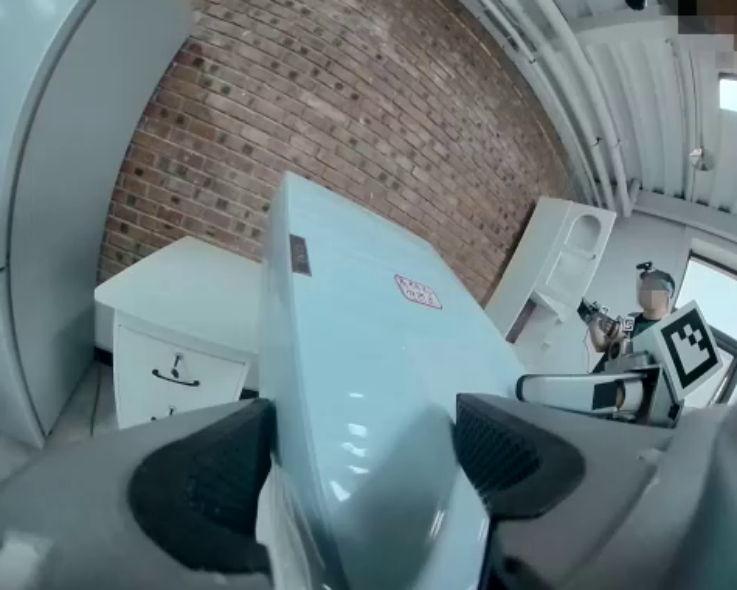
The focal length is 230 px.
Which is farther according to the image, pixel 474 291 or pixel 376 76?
pixel 474 291

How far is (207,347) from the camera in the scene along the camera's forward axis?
0.414 metres

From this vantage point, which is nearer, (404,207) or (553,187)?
(404,207)

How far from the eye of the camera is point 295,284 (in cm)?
9.7

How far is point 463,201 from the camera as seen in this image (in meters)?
1.235

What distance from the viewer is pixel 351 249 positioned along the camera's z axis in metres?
0.135

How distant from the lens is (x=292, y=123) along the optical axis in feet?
2.498

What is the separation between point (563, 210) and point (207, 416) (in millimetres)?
1895

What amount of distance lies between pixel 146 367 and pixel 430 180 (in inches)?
51.42

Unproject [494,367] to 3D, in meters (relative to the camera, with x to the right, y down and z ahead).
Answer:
(0.081, 0.047, 0.139)

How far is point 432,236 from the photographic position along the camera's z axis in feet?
4.070

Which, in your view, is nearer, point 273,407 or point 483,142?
point 273,407

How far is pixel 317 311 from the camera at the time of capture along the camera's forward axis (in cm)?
9.6

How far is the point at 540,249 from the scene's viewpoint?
1353 millimetres

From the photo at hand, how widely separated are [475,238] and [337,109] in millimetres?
1071

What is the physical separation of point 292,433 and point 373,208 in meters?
1.074

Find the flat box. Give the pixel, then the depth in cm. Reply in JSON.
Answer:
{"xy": [359, 359], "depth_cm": 9.3}

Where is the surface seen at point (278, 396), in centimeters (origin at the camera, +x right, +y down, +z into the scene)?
(-3.4, 4.0, 8.3)
